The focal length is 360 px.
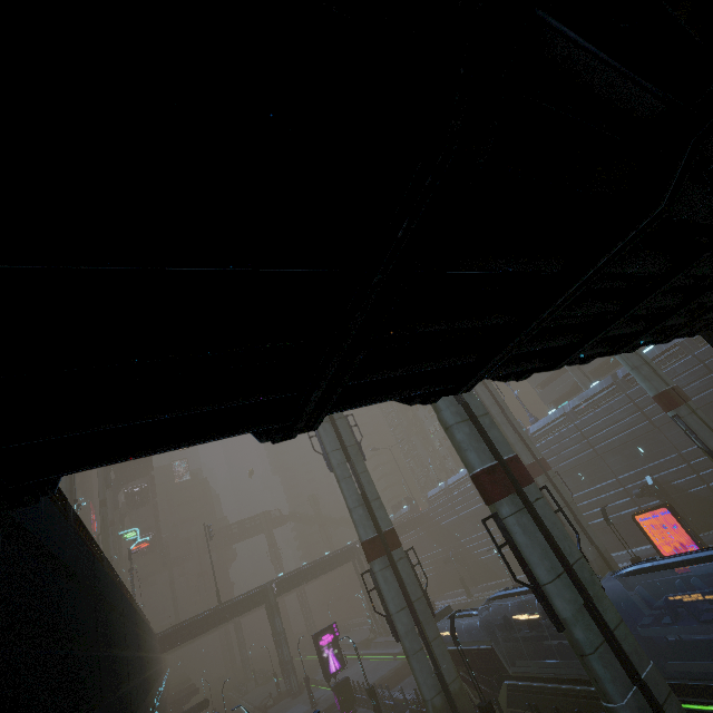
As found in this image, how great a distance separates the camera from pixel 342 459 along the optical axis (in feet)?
73.0

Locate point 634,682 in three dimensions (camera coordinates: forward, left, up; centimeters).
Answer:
(990, -772, -905)

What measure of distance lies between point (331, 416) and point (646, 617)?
17.2 metres

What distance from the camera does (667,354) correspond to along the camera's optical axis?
99.8ft

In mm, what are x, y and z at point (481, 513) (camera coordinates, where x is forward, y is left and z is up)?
(49312, -17336, -21651)

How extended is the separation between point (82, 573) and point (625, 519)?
42.9m

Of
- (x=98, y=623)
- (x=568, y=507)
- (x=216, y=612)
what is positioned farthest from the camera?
(x=216, y=612)

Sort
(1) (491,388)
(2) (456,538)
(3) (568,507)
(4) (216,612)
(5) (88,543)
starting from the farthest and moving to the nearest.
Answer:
(2) (456,538) → (4) (216,612) → (1) (491,388) → (3) (568,507) → (5) (88,543)

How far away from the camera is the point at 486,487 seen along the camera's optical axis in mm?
12141

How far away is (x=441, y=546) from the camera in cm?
5709

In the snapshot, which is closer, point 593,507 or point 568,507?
point 568,507

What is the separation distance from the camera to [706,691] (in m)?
11.1

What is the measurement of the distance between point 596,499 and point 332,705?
31970 mm

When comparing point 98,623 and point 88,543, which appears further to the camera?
point 88,543

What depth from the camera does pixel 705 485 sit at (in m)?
29.0

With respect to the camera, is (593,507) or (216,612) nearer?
(593,507)

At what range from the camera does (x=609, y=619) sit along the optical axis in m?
10.7

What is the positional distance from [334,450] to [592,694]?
1547 centimetres

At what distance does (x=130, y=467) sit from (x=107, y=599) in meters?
63.0

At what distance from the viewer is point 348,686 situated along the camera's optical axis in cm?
2928

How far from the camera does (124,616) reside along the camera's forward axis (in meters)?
12.4

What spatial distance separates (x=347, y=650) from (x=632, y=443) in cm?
5173

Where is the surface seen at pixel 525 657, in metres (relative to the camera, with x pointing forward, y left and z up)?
(18.66, -8.83, -15.77)
